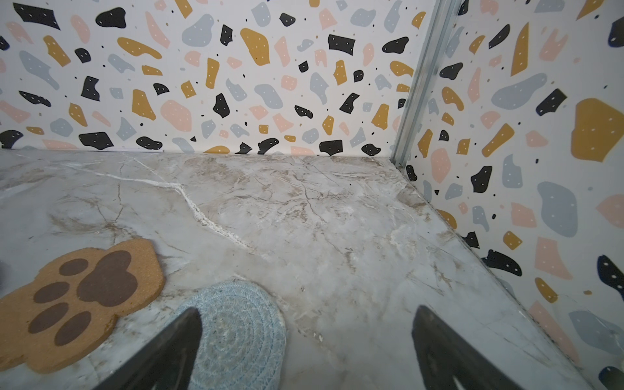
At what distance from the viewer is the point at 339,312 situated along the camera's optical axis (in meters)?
0.210

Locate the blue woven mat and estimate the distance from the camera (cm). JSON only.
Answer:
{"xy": [236, 331], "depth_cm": 18.8}

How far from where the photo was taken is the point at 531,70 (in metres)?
0.280

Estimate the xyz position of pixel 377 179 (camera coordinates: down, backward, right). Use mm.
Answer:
(-24, -418, 134)

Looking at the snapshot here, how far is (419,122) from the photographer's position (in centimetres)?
48.2

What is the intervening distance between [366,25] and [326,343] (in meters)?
0.476

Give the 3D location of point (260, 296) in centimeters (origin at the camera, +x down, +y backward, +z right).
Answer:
(9.4, -21.3, -4.6)

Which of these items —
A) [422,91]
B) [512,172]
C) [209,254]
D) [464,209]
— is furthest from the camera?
[422,91]

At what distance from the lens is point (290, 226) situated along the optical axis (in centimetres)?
29.8

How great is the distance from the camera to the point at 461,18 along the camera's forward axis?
381mm

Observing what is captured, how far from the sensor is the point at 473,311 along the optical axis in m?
0.221

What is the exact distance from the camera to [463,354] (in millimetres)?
68

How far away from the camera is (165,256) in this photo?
24.5cm

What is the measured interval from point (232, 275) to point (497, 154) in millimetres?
393

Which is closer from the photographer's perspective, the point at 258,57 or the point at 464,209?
the point at 464,209

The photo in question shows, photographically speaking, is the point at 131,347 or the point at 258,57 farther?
the point at 258,57

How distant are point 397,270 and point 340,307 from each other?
0.285 feet

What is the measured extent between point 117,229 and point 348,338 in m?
0.290
